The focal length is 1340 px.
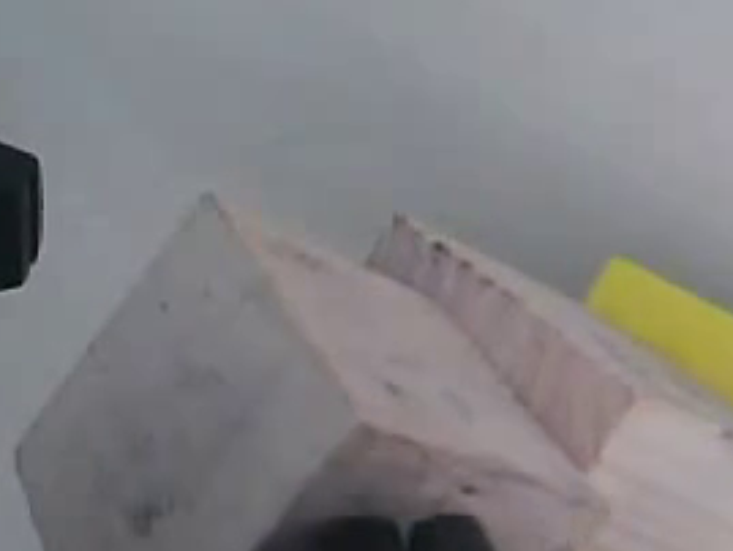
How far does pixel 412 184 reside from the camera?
464 mm

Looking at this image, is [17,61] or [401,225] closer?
[401,225]

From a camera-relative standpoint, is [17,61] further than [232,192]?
Yes

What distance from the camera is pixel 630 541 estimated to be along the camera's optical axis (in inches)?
6.16

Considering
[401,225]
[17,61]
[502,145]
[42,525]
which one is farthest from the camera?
[17,61]

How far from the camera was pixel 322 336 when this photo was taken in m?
0.124

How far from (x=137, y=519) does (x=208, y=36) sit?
1.554 ft

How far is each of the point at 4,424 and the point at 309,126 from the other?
0.196m

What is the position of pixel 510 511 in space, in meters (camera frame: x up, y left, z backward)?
(-0.022, -0.014, -0.128)

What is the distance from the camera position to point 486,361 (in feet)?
0.519

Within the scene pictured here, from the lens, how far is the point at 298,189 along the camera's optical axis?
1.660 ft

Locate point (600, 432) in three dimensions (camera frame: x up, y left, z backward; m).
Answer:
(-0.017, -0.026, -0.147)

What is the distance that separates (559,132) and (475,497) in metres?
0.313

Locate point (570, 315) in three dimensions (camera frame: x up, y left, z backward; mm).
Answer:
(-5, -28, -181)

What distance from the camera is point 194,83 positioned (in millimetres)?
576

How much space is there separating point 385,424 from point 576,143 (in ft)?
1.034

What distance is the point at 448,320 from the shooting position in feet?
0.536

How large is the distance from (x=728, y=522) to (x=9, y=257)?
0.485 feet

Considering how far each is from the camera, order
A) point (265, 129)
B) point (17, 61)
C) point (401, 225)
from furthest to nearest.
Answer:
1. point (17, 61)
2. point (265, 129)
3. point (401, 225)

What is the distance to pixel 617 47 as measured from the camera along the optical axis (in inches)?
16.56

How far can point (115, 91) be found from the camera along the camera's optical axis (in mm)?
617

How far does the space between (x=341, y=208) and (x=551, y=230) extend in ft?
0.317
